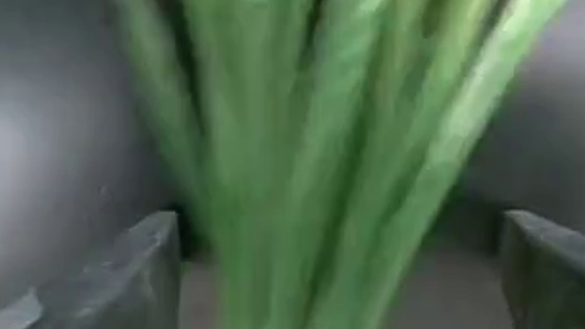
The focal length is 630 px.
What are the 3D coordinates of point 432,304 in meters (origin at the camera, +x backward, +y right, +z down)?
(-0.118, 0.026, 0.026)

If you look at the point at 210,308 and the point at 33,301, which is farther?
the point at 210,308

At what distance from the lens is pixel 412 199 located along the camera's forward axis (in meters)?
0.106

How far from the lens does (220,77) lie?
0.333ft

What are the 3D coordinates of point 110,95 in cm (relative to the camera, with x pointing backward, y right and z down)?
(-10.9, -3.2, -1.2)

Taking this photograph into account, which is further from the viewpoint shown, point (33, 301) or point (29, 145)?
point (29, 145)

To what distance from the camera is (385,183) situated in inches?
4.08

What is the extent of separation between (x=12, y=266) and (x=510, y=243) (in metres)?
0.090

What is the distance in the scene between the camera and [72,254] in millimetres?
117

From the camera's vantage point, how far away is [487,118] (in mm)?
108

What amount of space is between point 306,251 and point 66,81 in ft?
0.168

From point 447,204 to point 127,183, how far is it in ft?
0.190

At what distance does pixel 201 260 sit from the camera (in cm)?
11.5

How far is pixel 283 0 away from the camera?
0.097 metres

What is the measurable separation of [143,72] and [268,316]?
48 mm

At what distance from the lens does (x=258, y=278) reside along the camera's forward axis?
0.108 metres

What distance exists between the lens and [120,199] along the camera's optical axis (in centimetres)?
11.4

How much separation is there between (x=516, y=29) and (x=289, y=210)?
4.8cm

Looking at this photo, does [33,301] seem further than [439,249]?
No

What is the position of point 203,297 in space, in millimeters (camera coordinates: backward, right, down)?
(-118, -17, 25)

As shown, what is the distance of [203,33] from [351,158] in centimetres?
3.2
